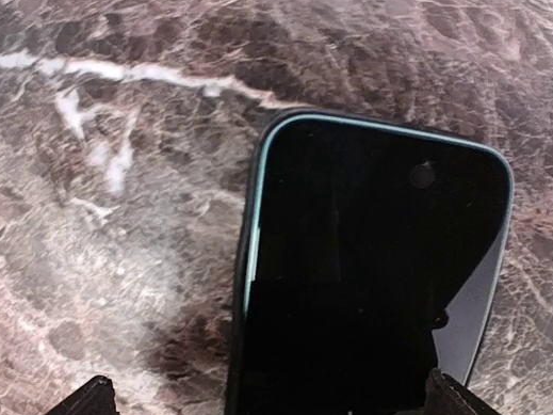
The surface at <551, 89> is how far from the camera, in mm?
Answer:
104 millimetres
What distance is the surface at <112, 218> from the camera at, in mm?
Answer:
109 millimetres
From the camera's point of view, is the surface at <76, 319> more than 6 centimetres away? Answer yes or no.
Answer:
Yes
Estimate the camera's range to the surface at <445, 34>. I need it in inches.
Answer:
4.1 inches
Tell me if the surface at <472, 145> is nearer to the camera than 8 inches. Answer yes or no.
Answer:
Yes
